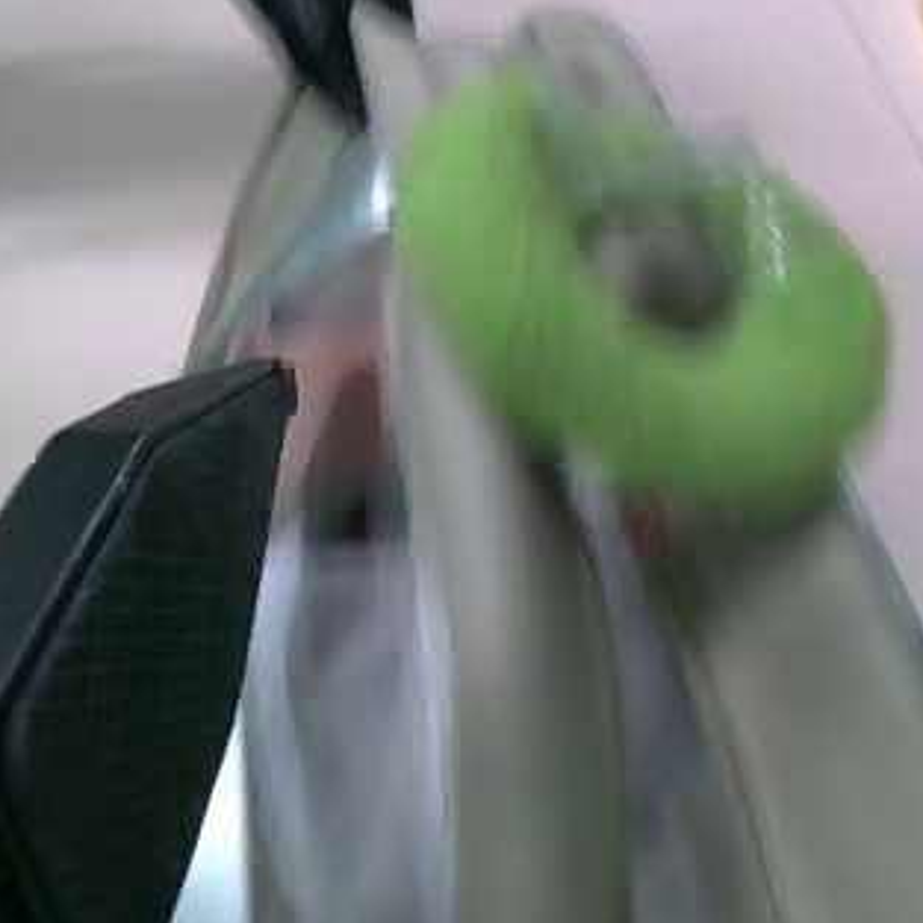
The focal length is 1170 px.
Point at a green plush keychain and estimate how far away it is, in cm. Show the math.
Pixel: (526, 319)
Opposite edges: (398, 181), (868, 421)
Apparent size = √((868 - 398)² + (421 - 181)²) = 528 px
Physical size ≈ 6.3 cm
Depth = focal length × physical size / apparent size = 1170 × 6.3 / 528 = 14.0 cm
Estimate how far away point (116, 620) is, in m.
0.07
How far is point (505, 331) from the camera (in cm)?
12.9
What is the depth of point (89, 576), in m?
0.07
